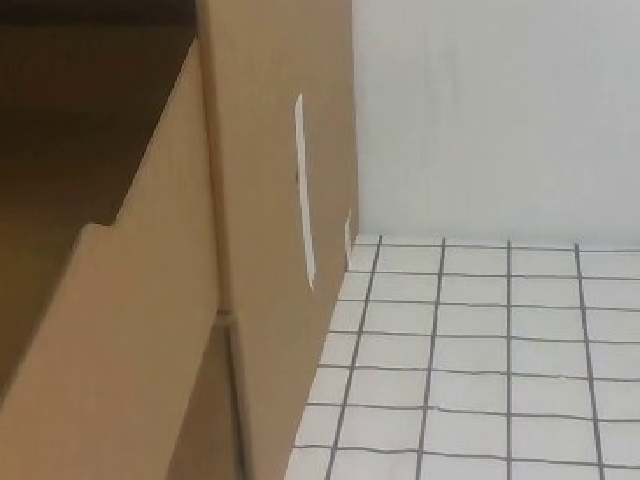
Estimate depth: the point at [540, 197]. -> It's roughly 30.2 inches from the lens.
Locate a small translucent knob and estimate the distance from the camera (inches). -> I don't see any small translucent knob in this image.
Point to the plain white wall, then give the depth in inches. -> [612, 27], 27.4 inches
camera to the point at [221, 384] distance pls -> I'd estimate 18.1 inches.
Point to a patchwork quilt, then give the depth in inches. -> I don't see a patchwork quilt.
